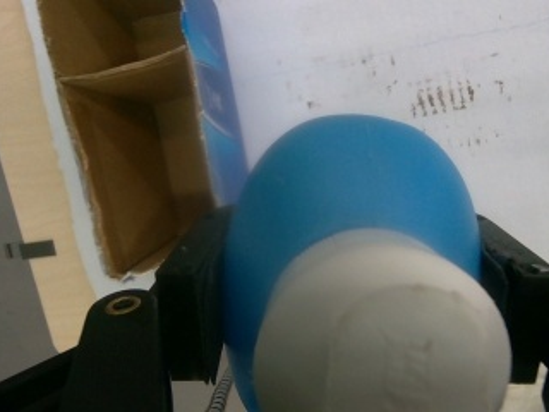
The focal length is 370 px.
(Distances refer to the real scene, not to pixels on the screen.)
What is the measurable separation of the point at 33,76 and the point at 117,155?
0.225m

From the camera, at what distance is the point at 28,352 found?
1.241 metres

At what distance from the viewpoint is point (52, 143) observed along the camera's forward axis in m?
0.473

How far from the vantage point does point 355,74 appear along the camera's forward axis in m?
0.411

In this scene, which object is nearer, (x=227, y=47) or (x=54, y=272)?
(x=227, y=47)

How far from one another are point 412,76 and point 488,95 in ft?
0.288

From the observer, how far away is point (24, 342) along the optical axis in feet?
4.057

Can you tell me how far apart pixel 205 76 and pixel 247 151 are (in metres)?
0.143

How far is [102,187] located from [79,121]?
2.06 inches

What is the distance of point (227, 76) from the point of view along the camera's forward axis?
404 mm

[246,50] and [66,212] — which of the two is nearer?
[246,50]

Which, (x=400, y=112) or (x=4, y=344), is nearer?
(x=400, y=112)

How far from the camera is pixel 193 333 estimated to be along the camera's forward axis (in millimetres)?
73

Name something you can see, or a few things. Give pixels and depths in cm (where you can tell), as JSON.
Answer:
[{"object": "box", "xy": [134, 146], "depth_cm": 37.3}, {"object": "blue bottle", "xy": [350, 206]}]

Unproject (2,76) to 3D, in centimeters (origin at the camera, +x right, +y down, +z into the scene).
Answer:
(-32.5, -15.6, 47.0)

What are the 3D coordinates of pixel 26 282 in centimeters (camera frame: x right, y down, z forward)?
(-76.6, 23.7, 120.7)

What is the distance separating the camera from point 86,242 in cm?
48.1

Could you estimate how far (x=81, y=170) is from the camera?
287 millimetres
